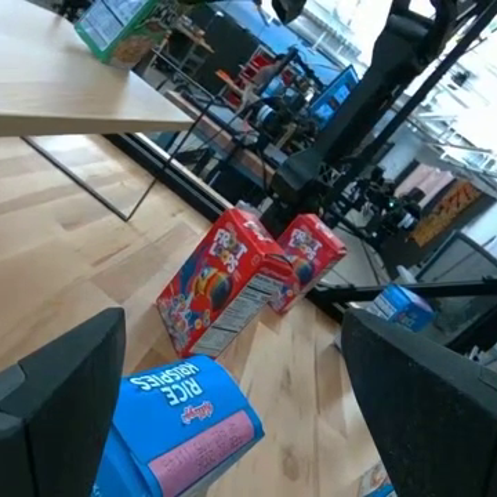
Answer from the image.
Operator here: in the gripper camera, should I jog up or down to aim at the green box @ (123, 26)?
Up.
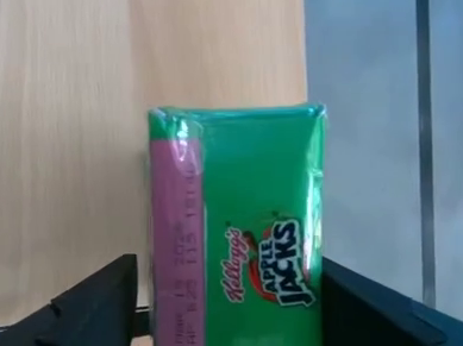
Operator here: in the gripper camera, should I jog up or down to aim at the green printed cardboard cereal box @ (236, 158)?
Up.
